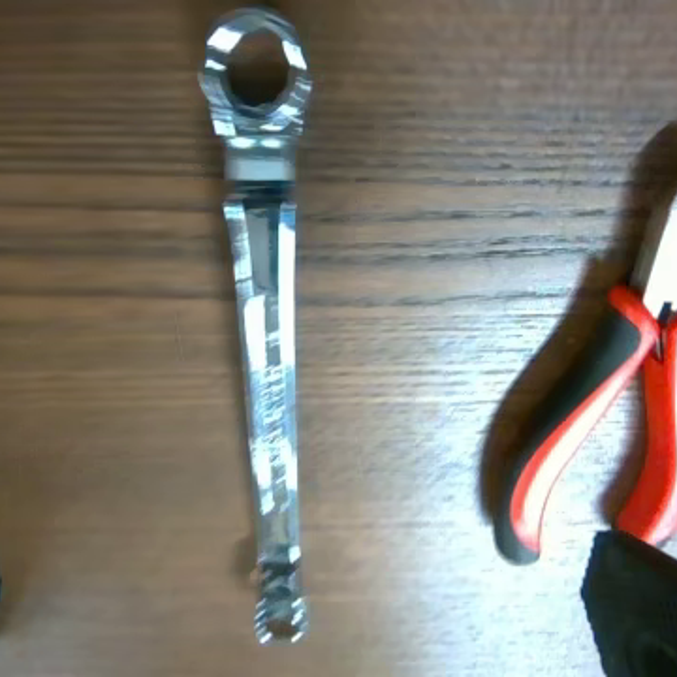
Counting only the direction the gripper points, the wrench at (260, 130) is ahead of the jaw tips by 5 centimeters.
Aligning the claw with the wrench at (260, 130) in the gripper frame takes 1 centimeter to the left and 6 centimeters up.
